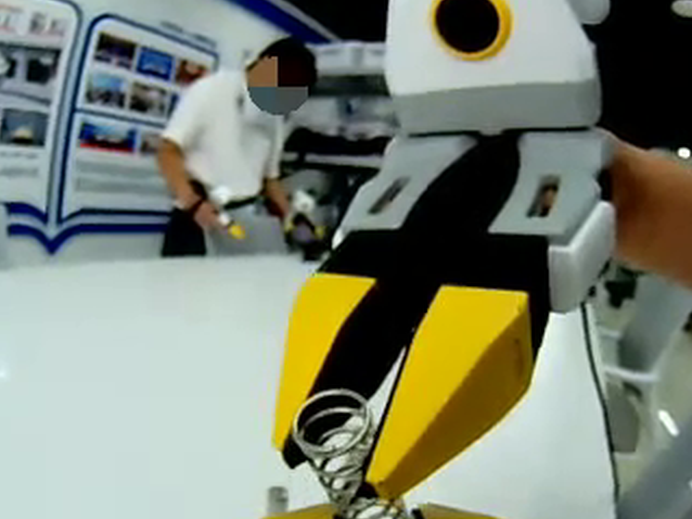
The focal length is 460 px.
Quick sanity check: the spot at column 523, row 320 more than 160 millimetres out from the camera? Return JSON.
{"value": false}
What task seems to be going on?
Gripping a metal spring
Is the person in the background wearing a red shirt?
No, it's white.
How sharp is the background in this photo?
The background is blurry, with little fine detail visible.
